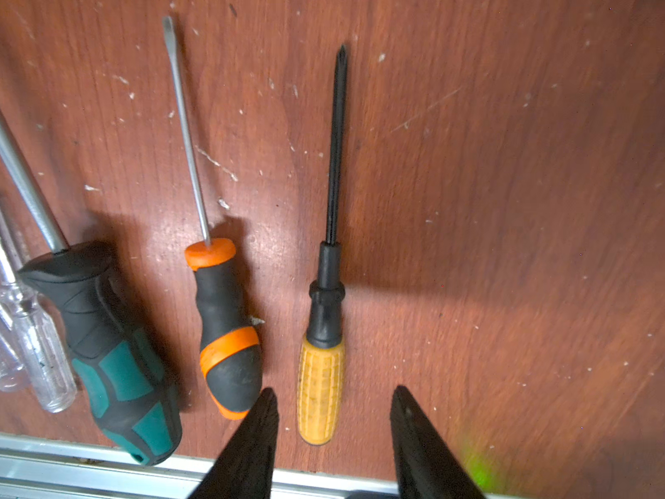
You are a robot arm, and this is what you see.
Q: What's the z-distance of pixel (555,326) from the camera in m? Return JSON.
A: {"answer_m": 0.132}
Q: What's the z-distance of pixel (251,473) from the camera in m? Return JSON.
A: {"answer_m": 0.068}
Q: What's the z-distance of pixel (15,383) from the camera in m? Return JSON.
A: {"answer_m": 0.149}
